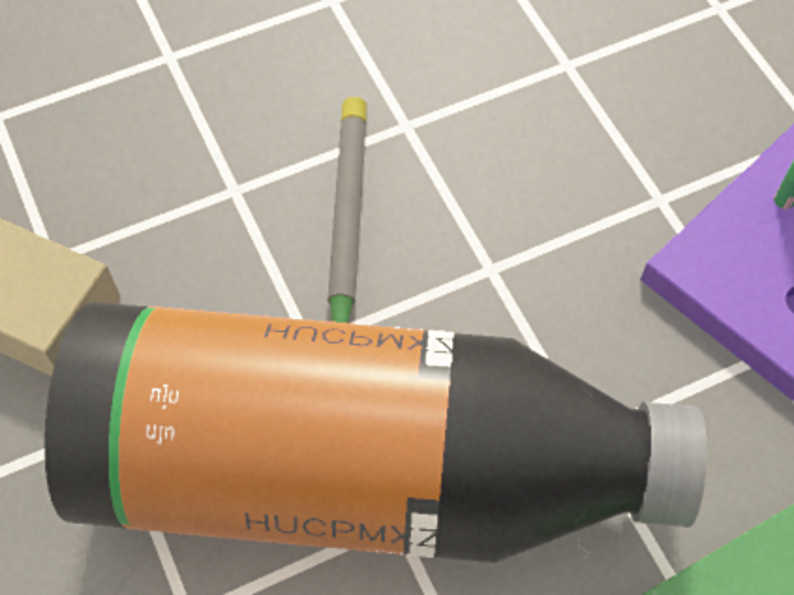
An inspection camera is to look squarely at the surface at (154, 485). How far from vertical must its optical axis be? around 56 degrees
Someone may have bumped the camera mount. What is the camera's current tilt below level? around 61 degrees
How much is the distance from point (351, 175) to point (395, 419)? around 11 centimeters
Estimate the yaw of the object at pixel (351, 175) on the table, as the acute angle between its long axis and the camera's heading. around 2 degrees
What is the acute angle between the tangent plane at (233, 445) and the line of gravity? around 59 degrees
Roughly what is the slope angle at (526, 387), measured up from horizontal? around 29 degrees
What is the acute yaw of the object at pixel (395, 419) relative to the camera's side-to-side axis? around 6 degrees
